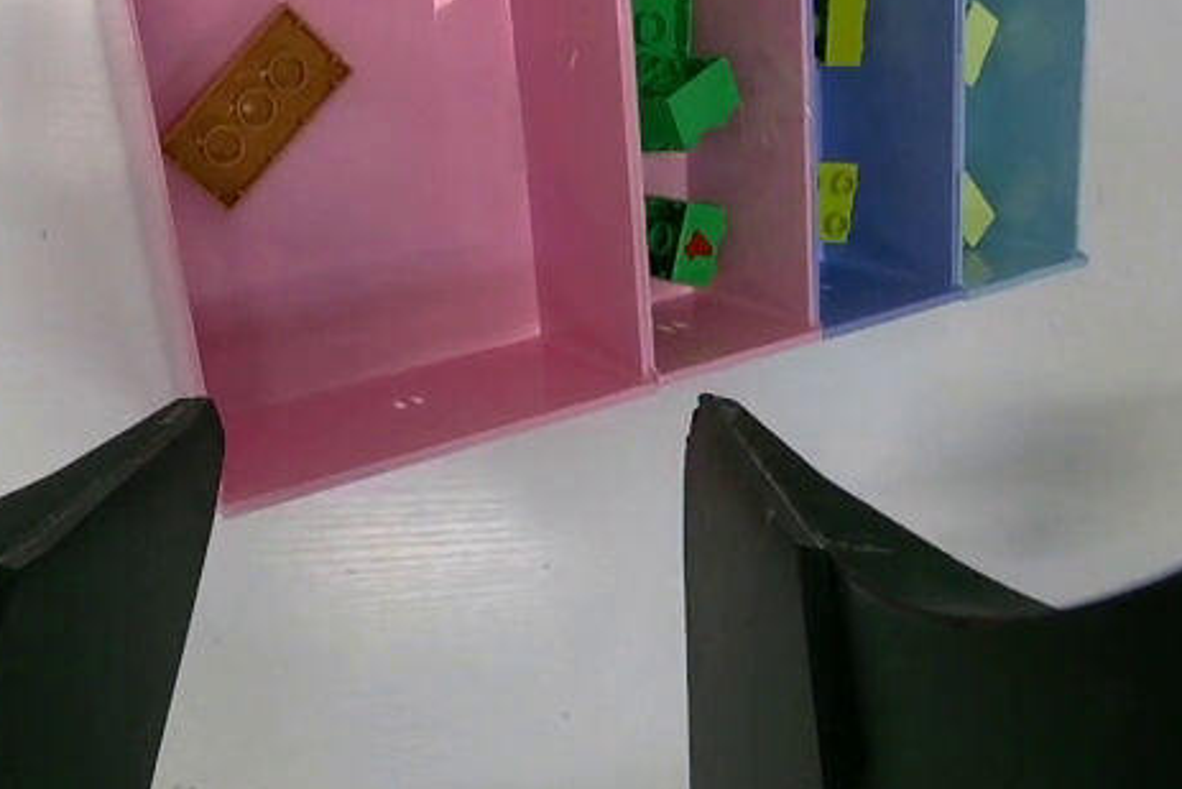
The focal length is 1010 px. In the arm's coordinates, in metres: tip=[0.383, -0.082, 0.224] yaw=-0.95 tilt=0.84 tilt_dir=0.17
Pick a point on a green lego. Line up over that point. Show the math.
Green lego: at (682, 228)
Spot straight below the gripper: (166, 280)
Error right in the image ~ 0.185 m
Error up in the image ~ 0.015 m
Image right, in the arm's axes = (cos(yaw), sin(yaw)) = (cos(-0.95), sin(-0.95)) = (0.582, -0.813)
Image up, in the arm's axes = (-sin(yaw), cos(yaw)) = (0.813, 0.582)
Move = error right * image right + error up * image up = 0.185 * (0.582, -0.813) + 0.015 * (0.813, 0.582) = (0.120, -0.142) m
Goal = tip + move = (0.383, -0.082) + (0.120, -0.142) = (0.503, -0.224) m
Distance to move = sqrt(0.120**2 + (-0.142)**2) = 0.186 m
Lined up before moving (within 0.02 m)? 0.186 >= 0.02, so no
